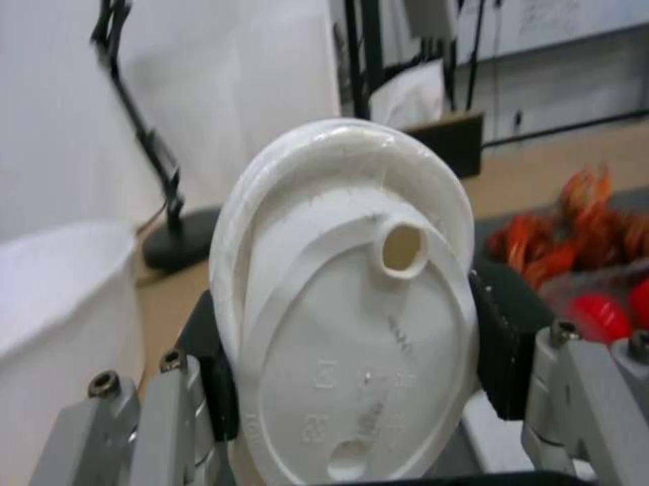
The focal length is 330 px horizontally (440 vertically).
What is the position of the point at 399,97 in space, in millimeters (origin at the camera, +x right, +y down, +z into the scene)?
(126, -186, 544)

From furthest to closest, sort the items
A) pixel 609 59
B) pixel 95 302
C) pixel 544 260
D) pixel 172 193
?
pixel 609 59 → pixel 172 193 → pixel 544 260 → pixel 95 302

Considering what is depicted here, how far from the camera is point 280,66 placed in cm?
54.1

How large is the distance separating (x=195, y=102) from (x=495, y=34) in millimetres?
2269

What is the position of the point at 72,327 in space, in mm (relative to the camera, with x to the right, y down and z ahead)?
(-153, 37, 199)

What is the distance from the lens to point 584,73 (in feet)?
8.05

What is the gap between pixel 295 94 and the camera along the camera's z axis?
1.820 ft

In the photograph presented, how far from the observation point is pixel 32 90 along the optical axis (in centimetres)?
59.4

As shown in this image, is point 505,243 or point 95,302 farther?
point 505,243

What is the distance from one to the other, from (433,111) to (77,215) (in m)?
0.70

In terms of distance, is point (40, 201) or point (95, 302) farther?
point (40, 201)

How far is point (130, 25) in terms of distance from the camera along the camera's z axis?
1.841ft

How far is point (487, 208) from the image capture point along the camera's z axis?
0.42 m

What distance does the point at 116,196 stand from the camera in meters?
0.65

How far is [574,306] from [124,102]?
1.996ft

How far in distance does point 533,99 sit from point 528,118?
0.11m

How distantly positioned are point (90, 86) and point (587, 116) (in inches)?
127.21

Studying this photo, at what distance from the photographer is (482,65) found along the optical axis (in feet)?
7.91

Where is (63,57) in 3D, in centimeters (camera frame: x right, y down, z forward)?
(-46.1, -25.2, 57.7)

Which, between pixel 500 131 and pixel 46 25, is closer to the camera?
pixel 46 25

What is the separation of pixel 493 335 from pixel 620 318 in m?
0.16

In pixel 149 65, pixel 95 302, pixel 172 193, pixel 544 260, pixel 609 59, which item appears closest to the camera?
pixel 95 302

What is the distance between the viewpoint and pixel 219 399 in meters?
0.09
